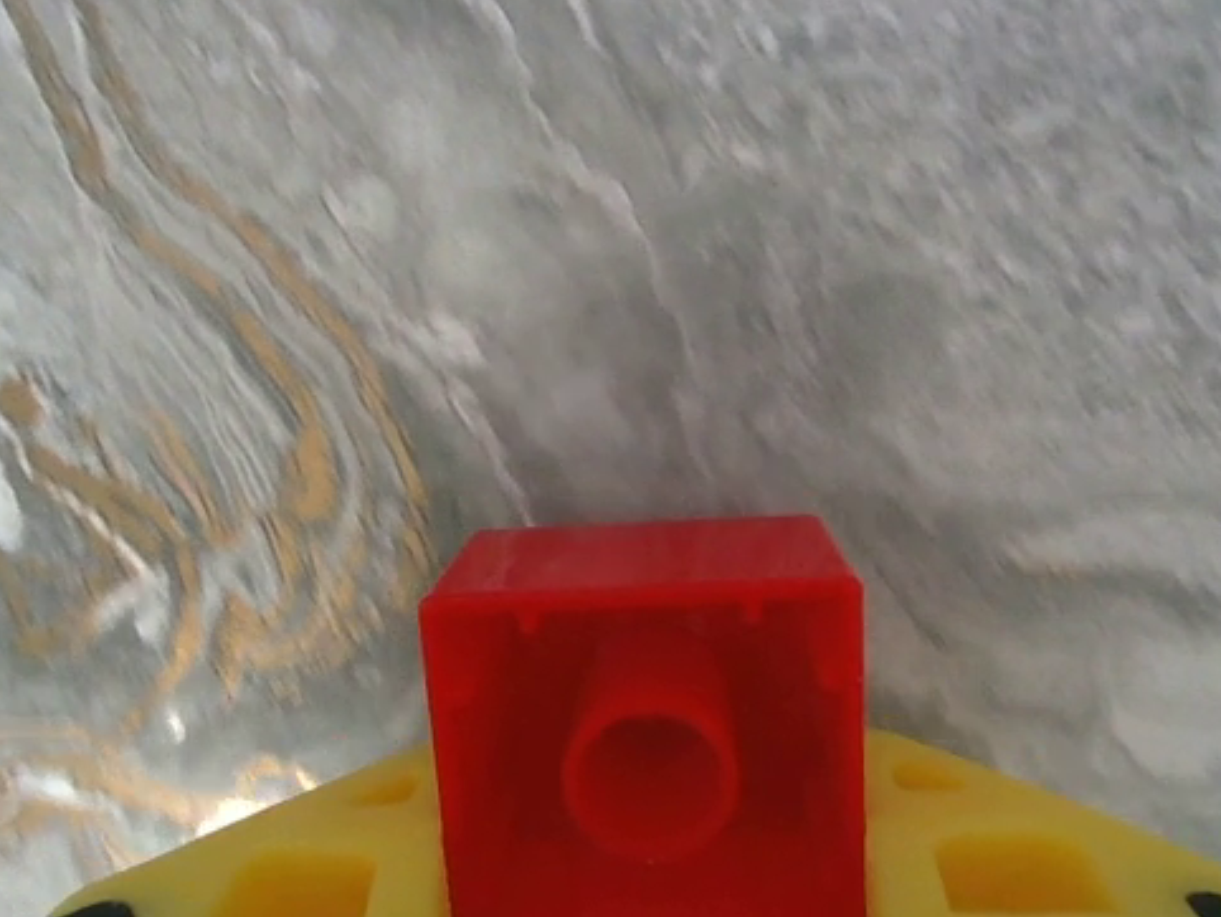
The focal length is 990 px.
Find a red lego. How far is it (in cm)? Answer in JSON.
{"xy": [649, 695], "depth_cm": 6.3}
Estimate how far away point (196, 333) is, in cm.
9.7
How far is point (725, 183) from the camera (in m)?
0.092
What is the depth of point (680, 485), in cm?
9.5
